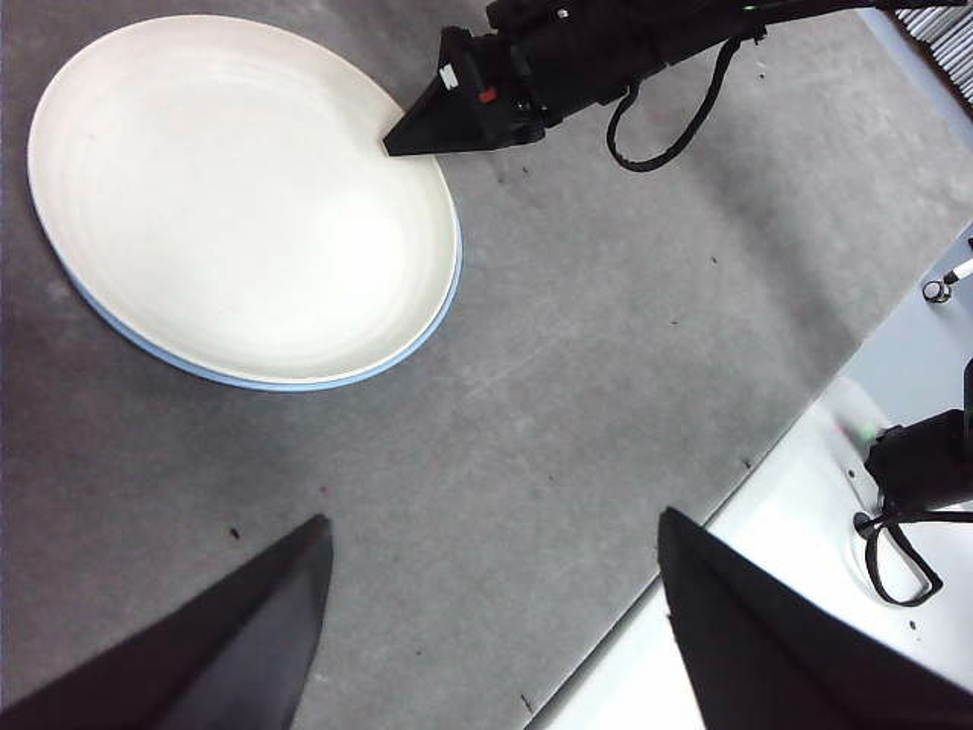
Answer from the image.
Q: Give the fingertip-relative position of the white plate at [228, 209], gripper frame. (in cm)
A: 14.0 centimetres to the left, 2.2 centimetres up and 25.8 centimetres forward, relative to the hand.
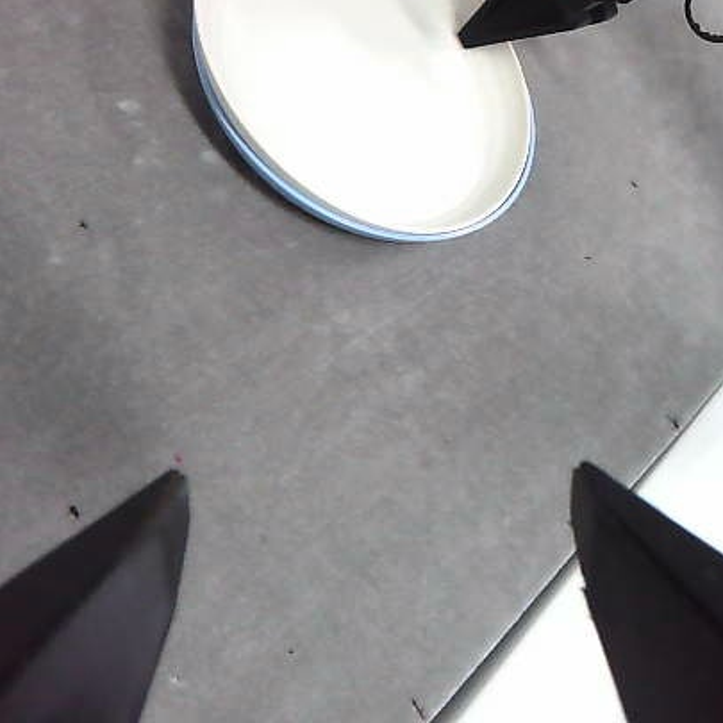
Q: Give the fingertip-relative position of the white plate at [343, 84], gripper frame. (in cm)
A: 2.3 centimetres to the left, 2.3 centimetres up and 35.7 centimetres forward, relative to the hand.
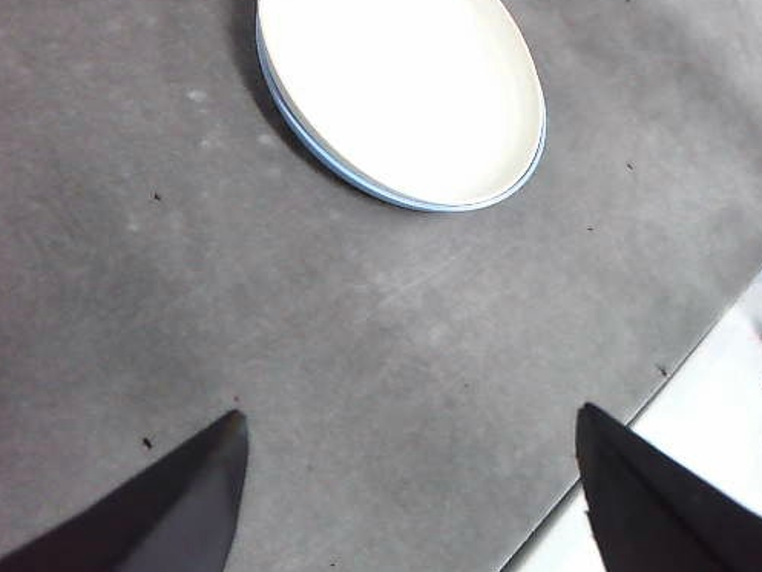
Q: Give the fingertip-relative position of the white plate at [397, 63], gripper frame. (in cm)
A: 1.2 centimetres to the left, 3.1 centimetres up and 37.5 centimetres forward, relative to the hand.
